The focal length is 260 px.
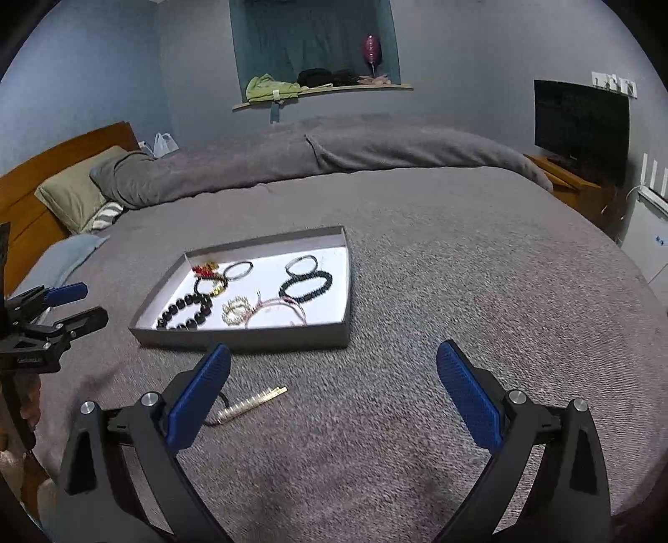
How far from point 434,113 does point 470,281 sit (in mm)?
2320

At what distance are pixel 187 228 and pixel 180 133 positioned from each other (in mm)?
2140

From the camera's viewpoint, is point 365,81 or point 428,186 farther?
point 365,81

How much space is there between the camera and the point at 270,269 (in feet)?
1.23

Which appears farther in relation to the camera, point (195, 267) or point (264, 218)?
point (264, 218)

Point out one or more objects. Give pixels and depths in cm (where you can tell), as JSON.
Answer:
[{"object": "hair clip", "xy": [251, 403], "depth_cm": 19.8}, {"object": "bracelets", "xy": [307, 285]}, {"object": "shallow tray", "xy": [251, 336], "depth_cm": 23.8}]

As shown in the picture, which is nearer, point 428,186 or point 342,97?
point 428,186

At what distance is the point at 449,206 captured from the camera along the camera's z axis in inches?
18.34

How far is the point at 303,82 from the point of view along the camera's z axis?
6.038 feet

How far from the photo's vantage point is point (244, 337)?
0.24m

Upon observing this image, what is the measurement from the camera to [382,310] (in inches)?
10.77

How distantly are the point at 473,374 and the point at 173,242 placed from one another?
0.64 metres

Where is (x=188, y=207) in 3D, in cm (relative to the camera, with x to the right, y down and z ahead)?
(-46.7, -21.8, 72.7)

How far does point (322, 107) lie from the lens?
1.92 m

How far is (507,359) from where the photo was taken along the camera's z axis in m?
0.19

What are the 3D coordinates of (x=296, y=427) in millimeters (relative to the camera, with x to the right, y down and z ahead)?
(-27, 122, 178)

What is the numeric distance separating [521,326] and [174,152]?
5.614 ft

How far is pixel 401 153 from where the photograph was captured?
700mm
